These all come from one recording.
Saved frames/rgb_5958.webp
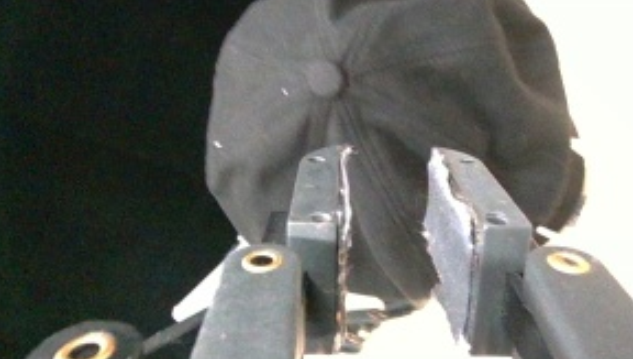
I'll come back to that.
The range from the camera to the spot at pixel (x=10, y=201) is 106.7 cm.
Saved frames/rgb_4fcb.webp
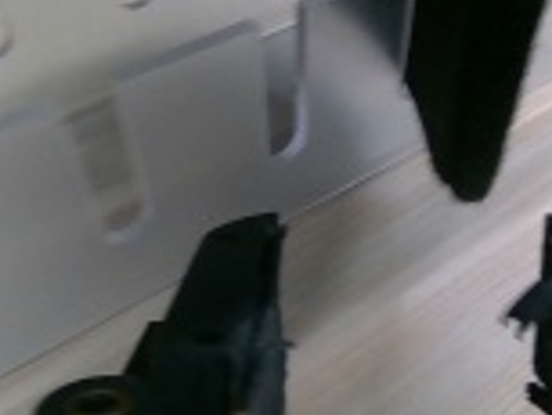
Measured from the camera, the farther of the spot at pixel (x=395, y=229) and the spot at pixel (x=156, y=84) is the spot at pixel (x=395, y=229).
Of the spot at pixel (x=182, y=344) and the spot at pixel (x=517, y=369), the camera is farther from the spot at pixel (x=517, y=369).
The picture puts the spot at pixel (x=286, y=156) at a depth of 17.7 cm.
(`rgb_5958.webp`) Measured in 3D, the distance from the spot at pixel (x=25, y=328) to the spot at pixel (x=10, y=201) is 31.9 cm.
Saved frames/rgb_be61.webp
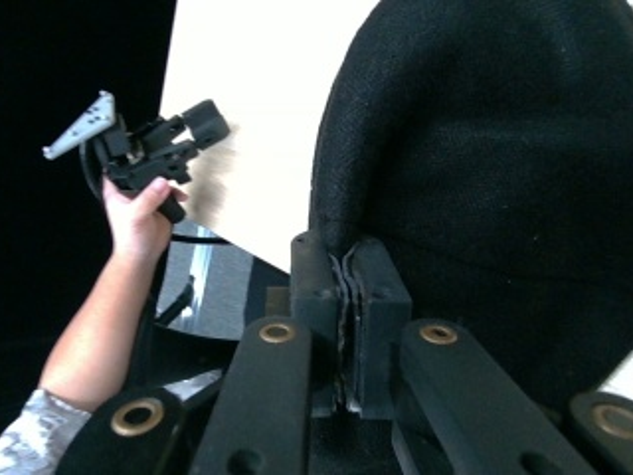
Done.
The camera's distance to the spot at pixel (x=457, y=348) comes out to 7.1 cm.
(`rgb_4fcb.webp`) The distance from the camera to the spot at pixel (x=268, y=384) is 8.8 cm.
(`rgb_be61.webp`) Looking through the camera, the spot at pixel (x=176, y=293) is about 188.3 cm away.
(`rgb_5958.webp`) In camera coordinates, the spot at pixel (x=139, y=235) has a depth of 122.8 cm.
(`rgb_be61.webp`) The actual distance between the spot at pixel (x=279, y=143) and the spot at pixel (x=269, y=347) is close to 41.2 cm.
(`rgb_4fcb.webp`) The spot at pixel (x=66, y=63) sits 21.0 cm from the camera.
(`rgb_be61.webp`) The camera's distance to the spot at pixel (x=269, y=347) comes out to 7.0 cm.
